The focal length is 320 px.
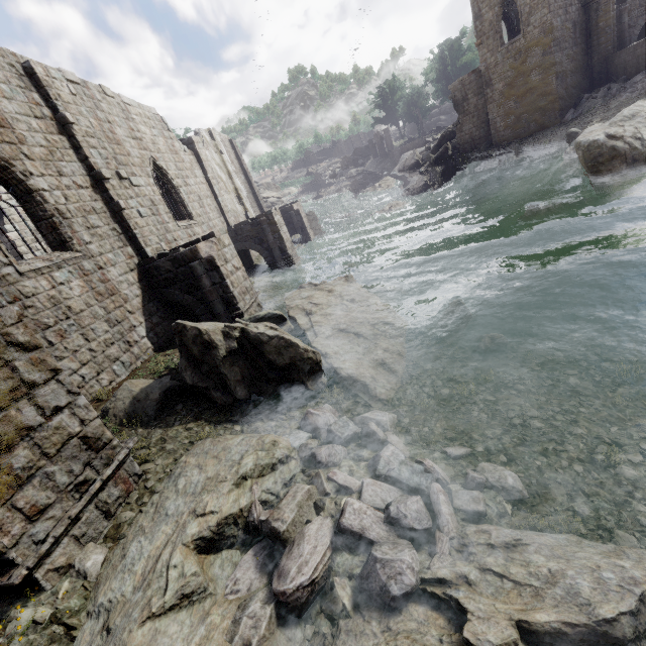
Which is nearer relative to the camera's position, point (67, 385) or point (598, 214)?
point (67, 385)

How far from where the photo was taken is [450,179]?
30.9 metres

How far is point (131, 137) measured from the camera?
14.2 metres

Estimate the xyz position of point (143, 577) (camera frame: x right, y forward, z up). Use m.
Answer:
(-2.48, 4.48, -3.53)

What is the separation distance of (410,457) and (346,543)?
1967 mm

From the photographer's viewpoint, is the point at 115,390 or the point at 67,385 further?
the point at 115,390

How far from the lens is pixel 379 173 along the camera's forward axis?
183 feet

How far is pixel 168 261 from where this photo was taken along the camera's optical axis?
1179cm

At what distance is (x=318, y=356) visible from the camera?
791 cm

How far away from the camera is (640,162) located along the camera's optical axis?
12688 millimetres

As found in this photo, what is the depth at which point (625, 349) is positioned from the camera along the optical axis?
23.8 feet

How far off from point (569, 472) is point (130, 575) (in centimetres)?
672

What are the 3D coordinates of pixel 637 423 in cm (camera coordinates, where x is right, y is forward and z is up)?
(542, 557, -173)

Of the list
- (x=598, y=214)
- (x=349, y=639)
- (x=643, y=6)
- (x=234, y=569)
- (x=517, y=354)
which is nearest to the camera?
(x=349, y=639)

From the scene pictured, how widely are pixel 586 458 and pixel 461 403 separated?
2.21 m

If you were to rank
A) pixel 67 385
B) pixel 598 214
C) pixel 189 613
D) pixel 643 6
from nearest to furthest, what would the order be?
pixel 189 613 < pixel 67 385 < pixel 598 214 < pixel 643 6

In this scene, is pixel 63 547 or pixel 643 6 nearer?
pixel 63 547

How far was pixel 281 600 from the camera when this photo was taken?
398 cm

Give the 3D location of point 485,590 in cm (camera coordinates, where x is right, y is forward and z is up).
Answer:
(180, 358, -297)

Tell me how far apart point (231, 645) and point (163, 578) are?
129cm

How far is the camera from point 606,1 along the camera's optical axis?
22.9m

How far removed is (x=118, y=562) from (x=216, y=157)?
2444 centimetres

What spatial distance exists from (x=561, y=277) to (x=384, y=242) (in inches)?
487
